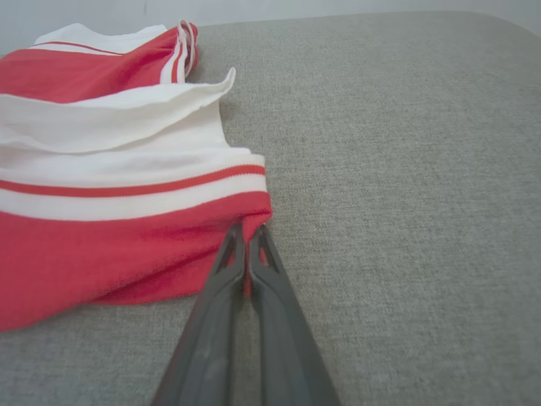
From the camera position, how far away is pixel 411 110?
16.4 cm

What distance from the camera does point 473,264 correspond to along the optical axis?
101mm

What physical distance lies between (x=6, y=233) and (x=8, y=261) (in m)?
0.013

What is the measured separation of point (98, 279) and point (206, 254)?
1.64 inches

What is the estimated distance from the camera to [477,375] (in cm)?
7.7

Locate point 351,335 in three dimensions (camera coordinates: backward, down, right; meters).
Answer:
(-0.085, 0.042, 0.026)

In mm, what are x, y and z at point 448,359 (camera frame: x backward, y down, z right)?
(-80, 47, 54)

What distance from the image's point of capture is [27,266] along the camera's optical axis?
0.101m

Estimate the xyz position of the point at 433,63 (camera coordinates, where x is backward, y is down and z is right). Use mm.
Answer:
(-208, -100, 117)

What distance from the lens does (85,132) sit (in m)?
0.143

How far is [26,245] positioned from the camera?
4.13 inches

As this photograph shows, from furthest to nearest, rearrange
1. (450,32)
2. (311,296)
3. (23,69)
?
(450,32) > (23,69) > (311,296)

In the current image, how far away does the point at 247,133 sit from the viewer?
15.1 cm

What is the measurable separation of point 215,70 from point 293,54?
0.206 feet

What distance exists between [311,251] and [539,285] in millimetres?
80

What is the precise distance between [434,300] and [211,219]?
85 millimetres

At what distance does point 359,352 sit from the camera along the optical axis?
81mm

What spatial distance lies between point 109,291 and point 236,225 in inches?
2.16

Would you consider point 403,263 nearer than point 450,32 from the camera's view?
Yes

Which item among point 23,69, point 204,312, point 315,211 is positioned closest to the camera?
point 204,312

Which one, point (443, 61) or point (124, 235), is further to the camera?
point (443, 61)

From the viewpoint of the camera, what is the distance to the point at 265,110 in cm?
16.5

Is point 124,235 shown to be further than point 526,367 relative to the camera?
Yes
